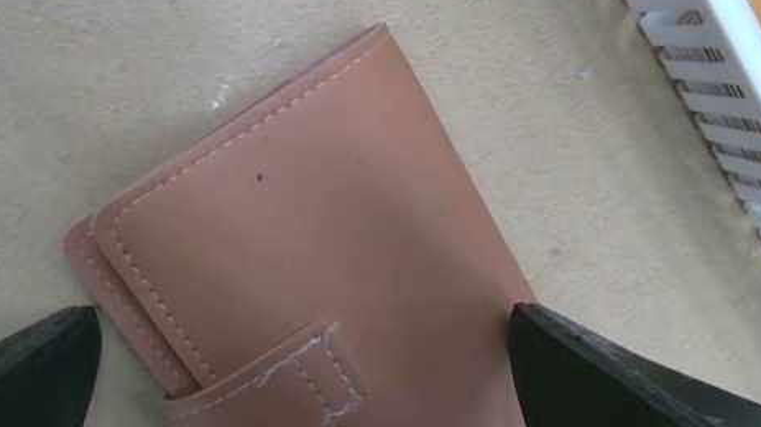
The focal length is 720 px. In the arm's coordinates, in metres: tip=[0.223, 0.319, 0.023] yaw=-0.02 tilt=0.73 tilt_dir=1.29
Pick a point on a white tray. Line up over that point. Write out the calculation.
White tray: at (733, 110)
Going straight down, the gripper lands at: (298, 326)
Error right in the image ≈ 0.094 m
Error up in the image ≈ 0.045 m
Image right, in the arm's axes = (cos(yaw), sin(yaw)) = (cos(-0.02), sin(-0.02)) = (1.000, -0.020)
Image up, in the arm's axes = (-sin(yaw), cos(yaw)) = (0.020, 1.000)
Move = error right · image right + error up · image up = 0.094 · (1.000, -0.020) + 0.045 · (0.020, 1.000) = (0.095, 0.043) m
Target = tip + move = (0.223, 0.319) + (0.095, 0.043) = (0.318, 0.362) m
Distance to move = √(0.095² + 0.043²) = 0.104 m
Already lined up (within 0.02 m)? 0.104 ≥ 0.02, so no
